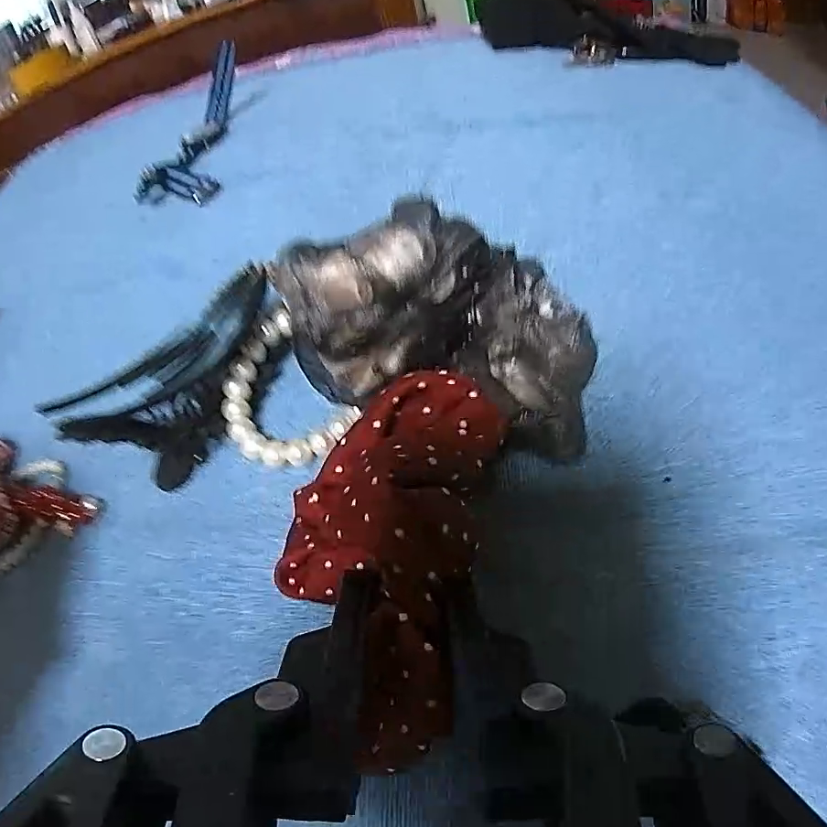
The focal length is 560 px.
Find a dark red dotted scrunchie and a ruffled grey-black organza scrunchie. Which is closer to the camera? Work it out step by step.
Dark red dotted scrunchie: at (387, 498), depth ≈ 12.8 cm
Ruffled grey-black organza scrunchie: at (417, 291), depth ≈ 17.6 cm
Compare the depths: 12.8 < 17.6
Answer: dark red dotted scrunchie
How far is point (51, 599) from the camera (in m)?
0.188
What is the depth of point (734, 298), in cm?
20.6
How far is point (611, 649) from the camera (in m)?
0.143
